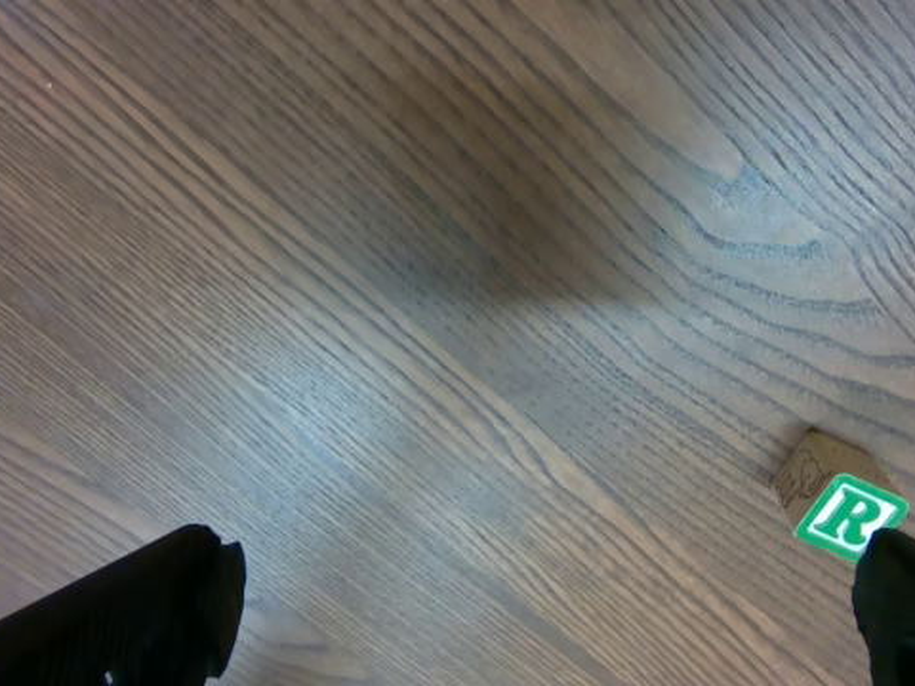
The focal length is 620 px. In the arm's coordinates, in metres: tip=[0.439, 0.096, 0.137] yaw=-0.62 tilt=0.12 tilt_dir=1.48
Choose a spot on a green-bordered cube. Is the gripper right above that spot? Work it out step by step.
Green-bordered cube: at (839, 496)
Where the gripper would land: (547, 304)
Offset right in the image ~ 0.103 m
Offset up in the image ~ -0.057 m
Image right, in the arm's axes = (cos(yaw), sin(yaw)) = (cos(-0.62), sin(-0.62)) = (0.814, -0.581)
Image up, in the arm's axes = (-sin(yaw), cos(yaw)) = (0.581, 0.814)
Move = offset right * image right + offset up * image up = 0.103 * (0.814, -0.581) + (-0.057) * (0.581, 0.814) = (0.051, -0.106) m
New position = tip + move = (0.439, 0.096) + (0.051, -0.106) = (0.490, -0.010) m
Distance to move = sqrt(0.051**2 + (-0.106)**2) = 0.118 m
Lined up (within 0.02 m)? 0.118 >= 0.02, so no
